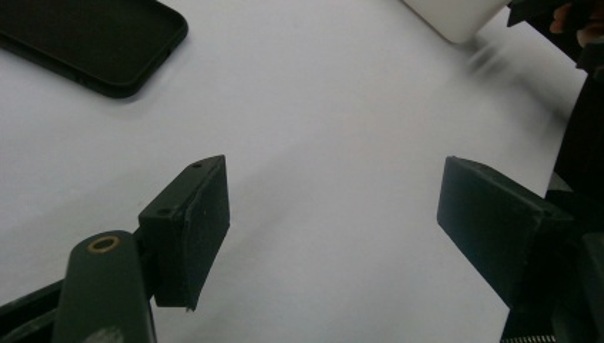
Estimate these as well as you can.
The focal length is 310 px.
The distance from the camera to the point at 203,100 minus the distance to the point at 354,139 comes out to -1.2 inches.
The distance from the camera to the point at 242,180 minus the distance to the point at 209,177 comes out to 3.3 inches.
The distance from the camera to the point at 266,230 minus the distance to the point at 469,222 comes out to 2.8 inches.
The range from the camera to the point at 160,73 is 7.2 inches.
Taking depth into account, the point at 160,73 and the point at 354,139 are 5.1 inches apart.
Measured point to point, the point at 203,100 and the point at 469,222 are 6.1 inches apart.
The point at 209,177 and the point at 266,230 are 3.1 inches apart.
